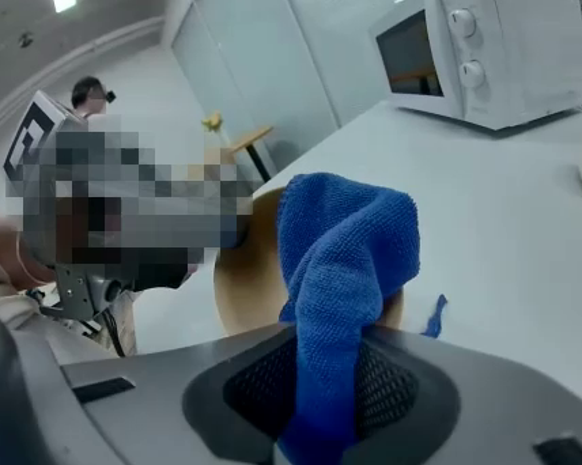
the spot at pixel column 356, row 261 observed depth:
8.1 centimetres
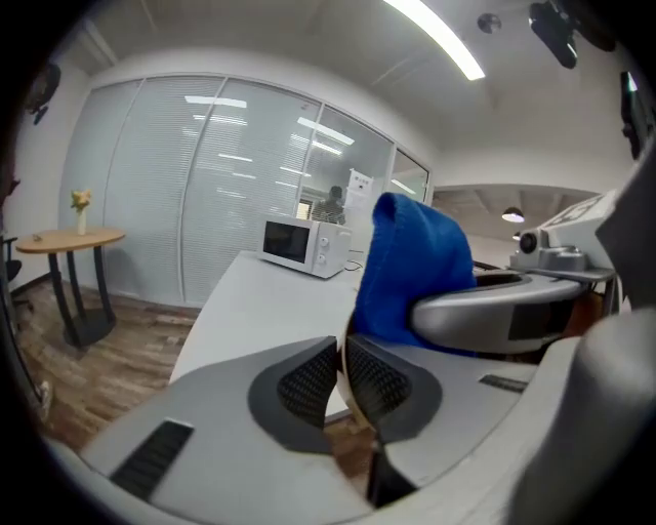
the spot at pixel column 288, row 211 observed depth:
147.4 centimetres
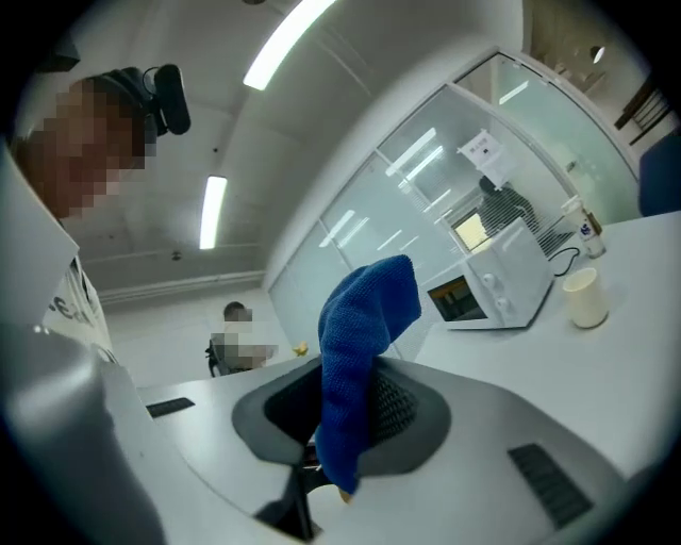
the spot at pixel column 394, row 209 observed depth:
147.1 centimetres
